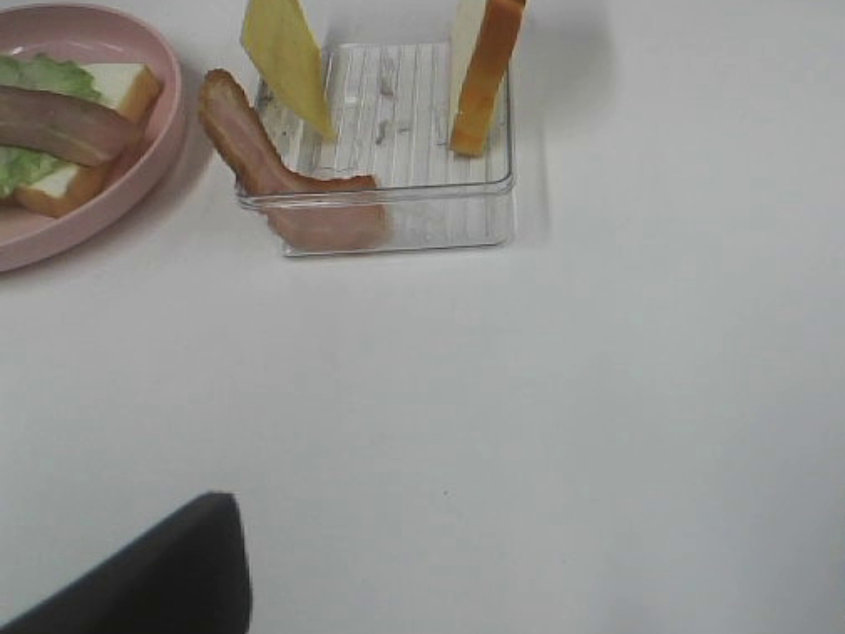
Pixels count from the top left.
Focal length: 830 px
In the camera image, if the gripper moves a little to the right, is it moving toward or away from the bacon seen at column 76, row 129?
away from
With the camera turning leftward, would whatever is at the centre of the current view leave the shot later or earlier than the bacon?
earlier
